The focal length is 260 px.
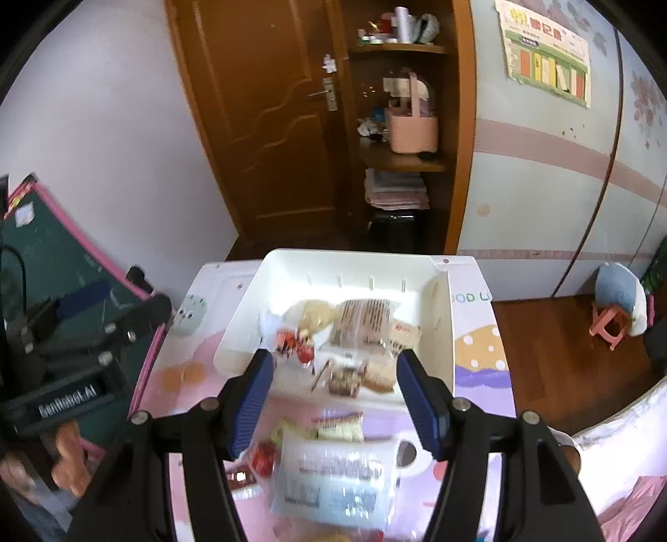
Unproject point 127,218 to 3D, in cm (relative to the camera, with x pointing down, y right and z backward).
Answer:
(-28.8, -86.4, -77.3)

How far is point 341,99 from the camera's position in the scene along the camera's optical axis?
103.4 cm

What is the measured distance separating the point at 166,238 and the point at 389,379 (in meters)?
1.196

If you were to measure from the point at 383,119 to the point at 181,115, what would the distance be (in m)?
1.087

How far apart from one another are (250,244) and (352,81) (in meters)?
1.265

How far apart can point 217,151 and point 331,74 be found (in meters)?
0.804

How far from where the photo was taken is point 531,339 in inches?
39.18

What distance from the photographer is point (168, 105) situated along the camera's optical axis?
0.852 m

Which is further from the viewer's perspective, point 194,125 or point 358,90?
point 194,125

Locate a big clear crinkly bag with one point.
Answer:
(334, 480)

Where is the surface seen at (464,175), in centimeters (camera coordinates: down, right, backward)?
(-35.7, 41.3, -68.1)

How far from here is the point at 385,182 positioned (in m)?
1.104

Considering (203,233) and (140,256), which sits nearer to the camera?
(140,256)

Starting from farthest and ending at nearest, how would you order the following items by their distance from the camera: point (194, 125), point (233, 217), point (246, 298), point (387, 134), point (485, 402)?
point (233, 217) → point (194, 125) → point (387, 134) → point (246, 298) → point (485, 402)

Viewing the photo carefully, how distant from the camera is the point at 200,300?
52.5 cm

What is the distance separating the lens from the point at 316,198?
1513mm

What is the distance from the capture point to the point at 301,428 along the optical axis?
0.318 meters

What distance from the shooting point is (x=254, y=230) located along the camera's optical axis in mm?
1717
